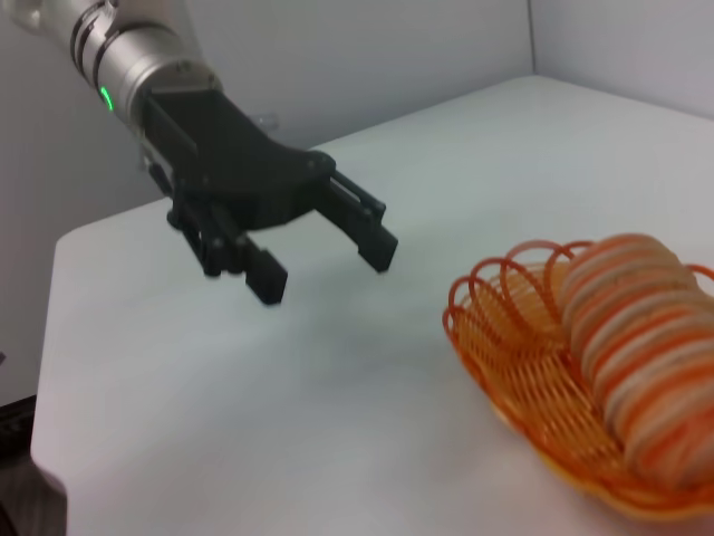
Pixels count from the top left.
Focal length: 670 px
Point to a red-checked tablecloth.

no red-checked tablecloth visible

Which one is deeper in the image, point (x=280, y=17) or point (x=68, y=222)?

point (x=68, y=222)

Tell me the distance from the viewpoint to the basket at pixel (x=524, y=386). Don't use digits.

thirty-six centimetres

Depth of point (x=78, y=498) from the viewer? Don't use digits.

thirty-eight centimetres

